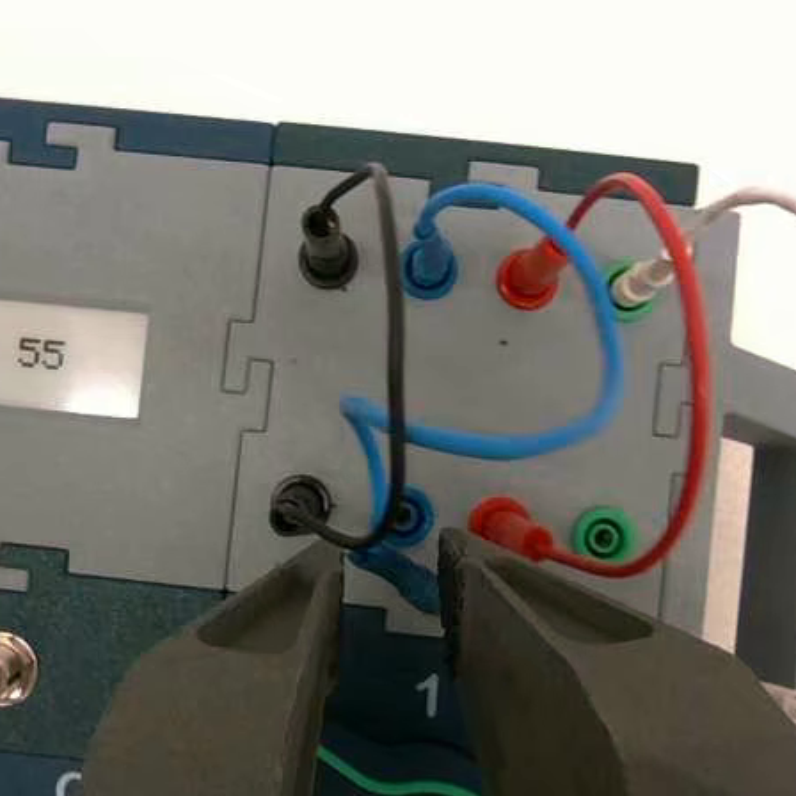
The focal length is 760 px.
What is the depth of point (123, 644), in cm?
17.5
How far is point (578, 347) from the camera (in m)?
0.17
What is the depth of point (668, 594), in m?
0.17
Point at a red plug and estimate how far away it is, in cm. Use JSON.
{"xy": [528, 270], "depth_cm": 16.5}
